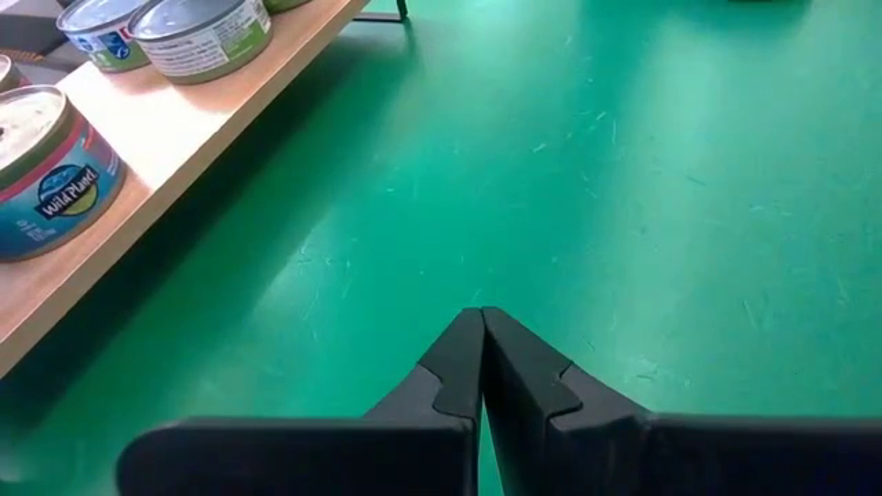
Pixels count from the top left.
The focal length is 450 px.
The z-distance from the camera to the can at (62, 170) is 204 mm.
Laterally, the lid at (155, 22) lies away from the gripper tips by 192 mm to the left.
In the pointing direction, the distance still to close between the jaws and the lid at (155, 22) is 211 mm.
For alignment with the tuna tin at (112, 53), the direction of travel is left.
